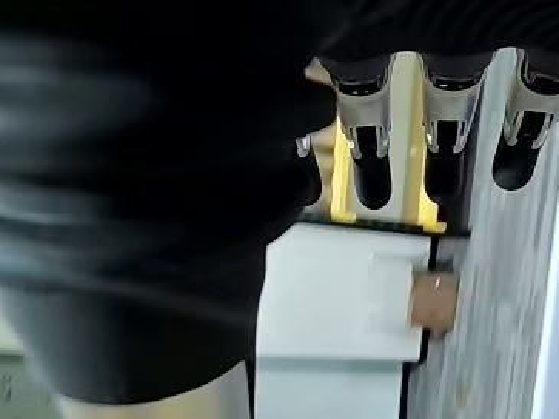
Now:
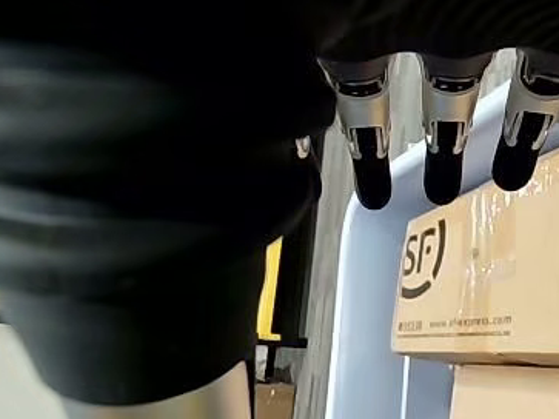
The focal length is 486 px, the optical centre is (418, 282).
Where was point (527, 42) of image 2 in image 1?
on the gripper
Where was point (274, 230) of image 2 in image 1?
on the gripper
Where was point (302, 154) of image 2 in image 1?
on the gripper
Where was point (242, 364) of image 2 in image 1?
on the gripper
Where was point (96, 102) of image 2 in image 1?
on the gripper
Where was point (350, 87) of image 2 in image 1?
on the gripper
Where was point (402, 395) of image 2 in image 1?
out of view
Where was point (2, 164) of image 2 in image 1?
on the gripper
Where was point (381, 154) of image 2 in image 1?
on the gripper
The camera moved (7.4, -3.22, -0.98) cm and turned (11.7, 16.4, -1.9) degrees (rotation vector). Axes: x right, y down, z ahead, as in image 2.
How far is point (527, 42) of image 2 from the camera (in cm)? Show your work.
Match in image 1: it moves with the camera, so can't triangulate
Depth by eye ≈ 8.6 cm
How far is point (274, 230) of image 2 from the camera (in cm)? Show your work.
Match in image 1: it moves with the camera, so can't triangulate
Depth by eye ≈ 6.3 cm
